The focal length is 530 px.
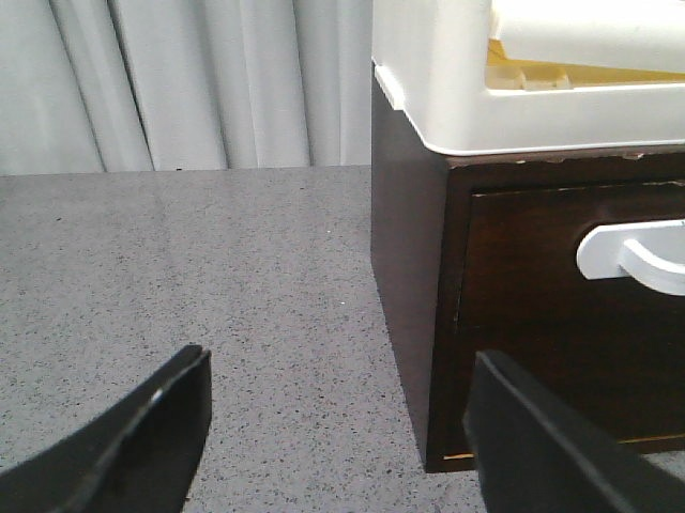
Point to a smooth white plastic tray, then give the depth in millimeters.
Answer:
(460, 96), 230 millimeters

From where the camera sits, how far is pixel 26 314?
19.20 inches

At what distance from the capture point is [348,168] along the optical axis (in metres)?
0.760

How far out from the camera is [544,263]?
0.262 metres

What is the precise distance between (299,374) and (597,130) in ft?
0.902

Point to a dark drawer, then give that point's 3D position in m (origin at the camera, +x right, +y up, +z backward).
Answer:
[557, 278], at (0.108, -0.022, -0.267)

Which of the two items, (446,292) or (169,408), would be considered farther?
(446,292)

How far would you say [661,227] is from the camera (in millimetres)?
252

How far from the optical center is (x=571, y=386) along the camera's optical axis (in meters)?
0.305

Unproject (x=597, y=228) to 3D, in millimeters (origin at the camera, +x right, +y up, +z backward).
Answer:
(121, 3, -253)

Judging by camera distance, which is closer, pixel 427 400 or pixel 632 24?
pixel 632 24

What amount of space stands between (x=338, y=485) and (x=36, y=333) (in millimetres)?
305

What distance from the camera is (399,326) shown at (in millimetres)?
389

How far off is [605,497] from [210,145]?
0.733 metres

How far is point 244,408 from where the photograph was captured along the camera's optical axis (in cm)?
38.5

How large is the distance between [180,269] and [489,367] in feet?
1.589

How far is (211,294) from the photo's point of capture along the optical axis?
507 mm

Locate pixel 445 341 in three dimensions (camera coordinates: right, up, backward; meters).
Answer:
(0.054, -0.057, -0.281)

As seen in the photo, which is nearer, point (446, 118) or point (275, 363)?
point (446, 118)
